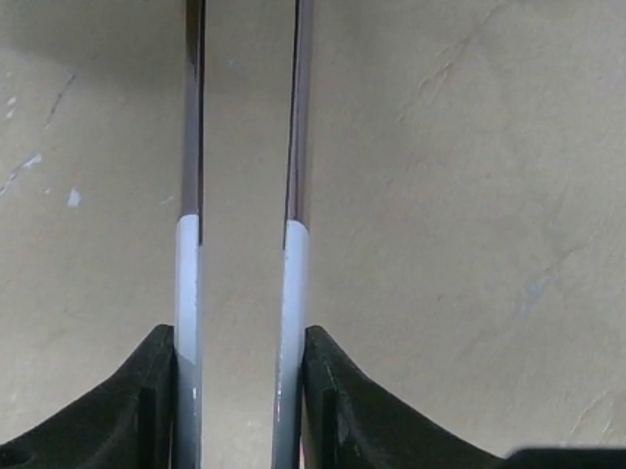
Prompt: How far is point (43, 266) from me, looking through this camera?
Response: Somewhere near 24.5cm.

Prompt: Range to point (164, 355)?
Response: I'd estimate 11.7cm.

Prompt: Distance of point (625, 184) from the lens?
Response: About 26.5cm from the camera.

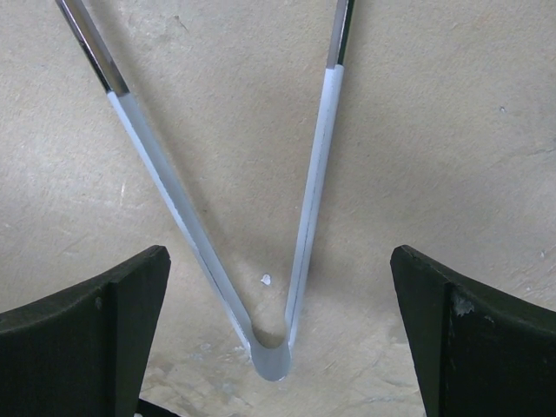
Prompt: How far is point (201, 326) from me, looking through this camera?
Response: Somewhere near 19.7cm.

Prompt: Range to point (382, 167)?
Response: I'd estimate 17.8cm.

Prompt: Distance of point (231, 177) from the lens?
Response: About 17.8cm from the camera.

